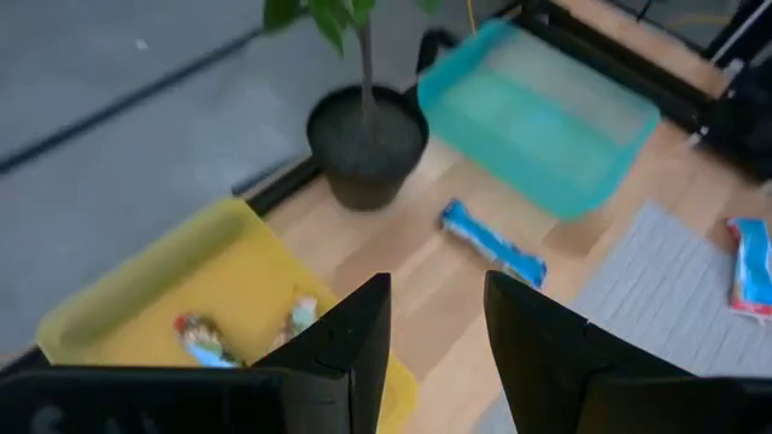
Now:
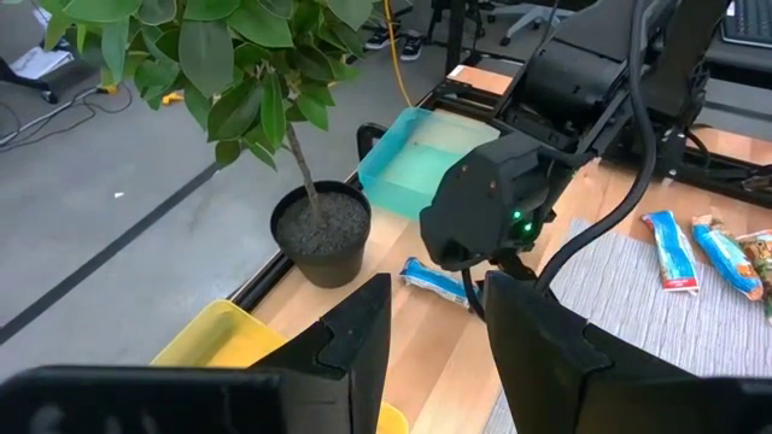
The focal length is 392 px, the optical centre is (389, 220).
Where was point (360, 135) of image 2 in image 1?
[425, 41]
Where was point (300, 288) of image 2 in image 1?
[324, 203]
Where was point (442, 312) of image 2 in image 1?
[475, 270]
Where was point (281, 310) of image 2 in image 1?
[298, 223]
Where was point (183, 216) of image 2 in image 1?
[206, 86]
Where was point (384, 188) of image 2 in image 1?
[443, 111]
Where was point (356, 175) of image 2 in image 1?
[415, 88]
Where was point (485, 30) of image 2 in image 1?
out of view
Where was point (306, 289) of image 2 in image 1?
[331, 206]
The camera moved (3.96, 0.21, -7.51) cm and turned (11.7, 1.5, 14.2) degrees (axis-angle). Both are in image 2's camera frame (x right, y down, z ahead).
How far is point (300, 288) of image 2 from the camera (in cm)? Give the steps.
Same point in image 1: (324, 203)
Lens distortion: small
With the camera's turn undone = (324, 203) rotated by (-11.7, -1.5, -14.2) degrees = (320, 301)
Disparity in x = 320 - 300 = 20 px
Pixels from centre = 320 - 389 = -69 px
Depth = (focal length · move right - pixels from centre · move ahead) / disparity = (392 · 3.96 - (-69) · (-7.51)) / 20 = (1552.32 - 518.19) / 20 = 1034.13 / 20 = 51.7 cm
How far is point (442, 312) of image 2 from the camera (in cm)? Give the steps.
Same point in image 1: (475, 270)
Lens distortion: small
With the camera's turn undone = (475, 270) rotated by (-11.7, -1.5, -14.2) degrees = (488, 331)
Disparity in x = 488 - 442 = 46 px
Pixels from centre = 488 - 389 = 99 px
Depth = (focal length · move right - pixels from centre · move ahead) / disparity = (392 · 3.96 - 99 · (-7.51)) / 46 = (1552.32 - (-743.49)) / 46 = 2295.81 / 46 = 49.9 cm
